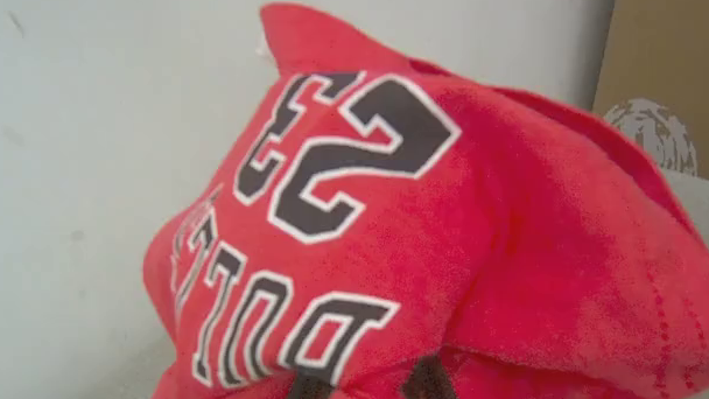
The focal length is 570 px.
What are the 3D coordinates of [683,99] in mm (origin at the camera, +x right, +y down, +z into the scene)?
(448, -136, 772)

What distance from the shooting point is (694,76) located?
761mm

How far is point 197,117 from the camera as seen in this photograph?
0.474 m

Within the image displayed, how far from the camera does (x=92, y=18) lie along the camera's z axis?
395 mm

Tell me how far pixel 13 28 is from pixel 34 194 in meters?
0.109

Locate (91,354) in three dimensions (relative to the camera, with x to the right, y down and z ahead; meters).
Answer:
(-0.220, 0.130, 0.481)

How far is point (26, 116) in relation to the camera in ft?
1.272

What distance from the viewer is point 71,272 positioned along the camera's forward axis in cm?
44.6

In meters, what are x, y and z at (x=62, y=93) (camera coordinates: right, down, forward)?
(-0.192, -0.068, 0.398)

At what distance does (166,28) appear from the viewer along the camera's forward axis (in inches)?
16.98

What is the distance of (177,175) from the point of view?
48.0cm

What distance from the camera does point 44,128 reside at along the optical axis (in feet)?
1.307

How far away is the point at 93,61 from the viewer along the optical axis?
40.5 centimetres
